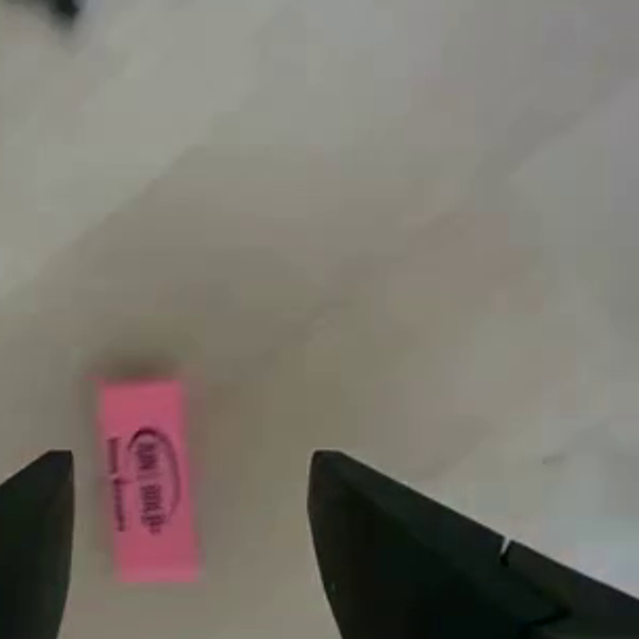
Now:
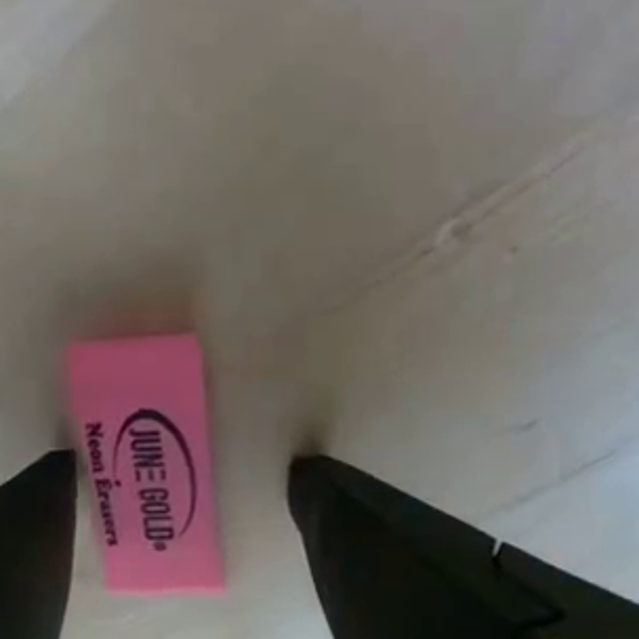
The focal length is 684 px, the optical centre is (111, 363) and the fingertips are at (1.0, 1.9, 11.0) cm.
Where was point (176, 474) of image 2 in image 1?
[165, 474]
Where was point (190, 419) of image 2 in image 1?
[176, 434]
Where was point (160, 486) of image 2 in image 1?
[155, 483]
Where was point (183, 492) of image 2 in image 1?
[170, 488]
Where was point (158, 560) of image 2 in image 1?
[152, 543]
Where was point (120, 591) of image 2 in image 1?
[125, 573]
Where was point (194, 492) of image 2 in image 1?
[178, 487]
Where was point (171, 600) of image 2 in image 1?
[162, 584]
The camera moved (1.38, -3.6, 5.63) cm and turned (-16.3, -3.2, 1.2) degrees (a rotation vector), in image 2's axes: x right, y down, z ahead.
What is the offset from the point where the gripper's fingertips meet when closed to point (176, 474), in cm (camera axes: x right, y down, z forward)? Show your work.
Same point in image 1: (165, 474)
Lens distortion: small
With the camera's turn undone = (165, 474) rotated by (16.3, 3.2, -1.2) degrees = (204, 276)
Parallax in y = 276 - 474 = -198 px
Pixels from centre = 276 - 363 = -87 px
Depth = (focal length * move down - pixels from centre * move ahead) / parallax = (684 * (-3.6) - (-87) * 5.63) / (-198) = (-2462.4 - (-489.81)) / (-198) = -1972.59 / (-198) = 10.0 cm
Right of the camera = (x - centre x) * depth / focal length = (176 - 111) * 10.0 / 684 = 1.0 cm
Down from the camera = (y - centre y) * depth / focal length = (474 - 363) * 10.0 / 684 = 1.6 cm
Offset = (right, down, depth) - fingertips = (1.0, 1.6, 10.0) - (1.0, 1.9, 11.0) = (0.0, -0.3, -1.0) cm
If I closed now, would that point be between the fingertips? yes
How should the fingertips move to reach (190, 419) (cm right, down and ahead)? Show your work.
Same point in image 1: (176, 434)
Lens distortion: small
With the camera's turn undone = (176, 434) rotated by (16.3, 3.2, -1.2) degrees = (215, 236)
Parallax in y = 236 - 419 = -183 px
Pixels from centre = 236 - 363 = -127 px
Depth = (focal length * move down - pixels from centre * move ahead) / parallax = (684 * (-3.6) - (-127) * 5.63) / (-183) = (-2462.4 - (-715.01)) / (-183) = -1747.39 / (-183) = 9.5 cm
Right of the camera = (x - centre x) * depth / focal length = (190 - 111) * 9.5 / 684 = 1.1 cm
Down from the camera = (y - centre y) * depth / focal length = (419 - 363) * 9.5 / 684 = 0.8 cm
Offset = (right, down, depth) - fingertips = (1.1, 0.8, 9.5) - (1.0, 1.9, 11.0) = (0.1, -1.1, -1.5) cm
If I closed now, would that point be between the fingertips? maybe
